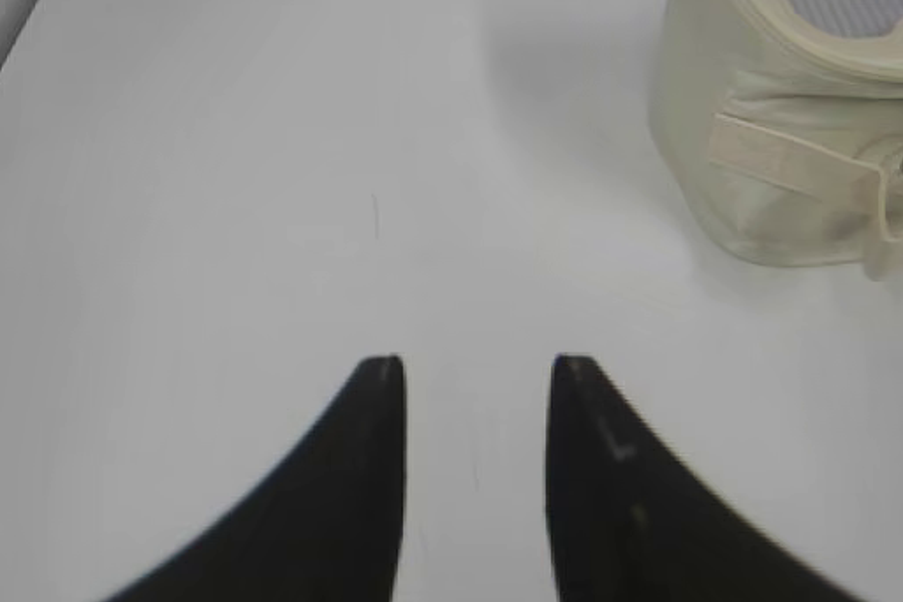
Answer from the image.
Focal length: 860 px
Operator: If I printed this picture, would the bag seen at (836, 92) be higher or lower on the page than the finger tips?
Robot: Higher
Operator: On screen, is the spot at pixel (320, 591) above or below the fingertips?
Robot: Below
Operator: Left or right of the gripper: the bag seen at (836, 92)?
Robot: Right
